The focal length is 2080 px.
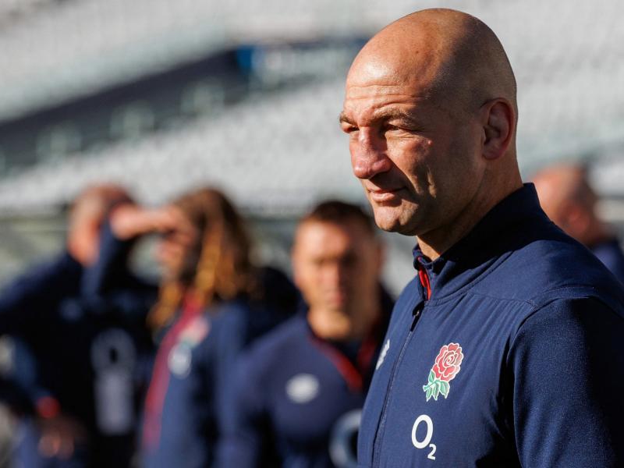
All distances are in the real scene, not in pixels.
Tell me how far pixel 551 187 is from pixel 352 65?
14.1ft

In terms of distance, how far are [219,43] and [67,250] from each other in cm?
2202

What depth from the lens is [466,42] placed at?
121 inches

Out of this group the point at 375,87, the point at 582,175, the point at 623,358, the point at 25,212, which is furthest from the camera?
the point at 25,212

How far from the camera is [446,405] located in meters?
2.94

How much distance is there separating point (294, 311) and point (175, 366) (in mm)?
714

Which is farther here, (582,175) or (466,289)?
(582,175)

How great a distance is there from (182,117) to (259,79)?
212 cm

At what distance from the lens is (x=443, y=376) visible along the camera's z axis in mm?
3006

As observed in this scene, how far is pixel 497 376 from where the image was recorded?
2.80 meters

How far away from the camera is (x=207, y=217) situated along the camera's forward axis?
797 centimetres

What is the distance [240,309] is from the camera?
7723 mm

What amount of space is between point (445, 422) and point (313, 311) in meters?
3.82

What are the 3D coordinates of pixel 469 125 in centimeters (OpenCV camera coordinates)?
(23, -16, 307)

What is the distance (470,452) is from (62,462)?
6.17m

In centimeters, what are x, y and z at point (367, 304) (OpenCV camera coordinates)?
(18, 22, 658)

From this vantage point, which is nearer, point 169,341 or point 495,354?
point 495,354

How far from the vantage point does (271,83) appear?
1185 inches

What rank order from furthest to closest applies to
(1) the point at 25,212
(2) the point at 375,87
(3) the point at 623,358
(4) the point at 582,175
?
(1) the point at 25,212 > (4) the point at 582,175 > (2) the point at 375,87 > (3) the point at 623,358

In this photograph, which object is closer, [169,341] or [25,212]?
[169,341]

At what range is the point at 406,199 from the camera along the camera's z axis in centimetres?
314

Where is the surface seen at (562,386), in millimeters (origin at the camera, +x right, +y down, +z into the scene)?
(323, 196, 2682)

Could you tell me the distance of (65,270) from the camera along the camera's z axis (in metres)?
9.04
